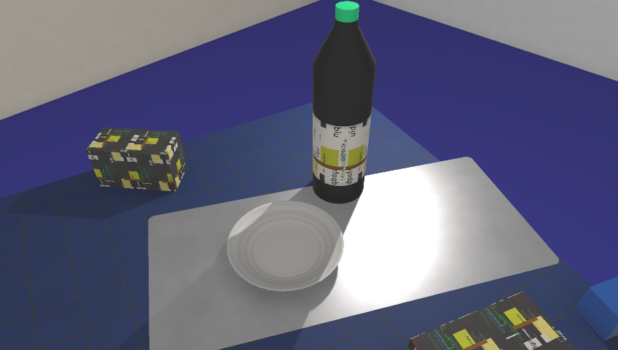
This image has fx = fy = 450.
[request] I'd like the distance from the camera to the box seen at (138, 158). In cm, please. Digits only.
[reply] 72.8
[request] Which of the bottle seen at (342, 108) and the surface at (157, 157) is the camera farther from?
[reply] surface at (157, 157)
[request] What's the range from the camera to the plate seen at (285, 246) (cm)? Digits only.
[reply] 67.3
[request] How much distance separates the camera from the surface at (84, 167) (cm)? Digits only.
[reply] 215.7
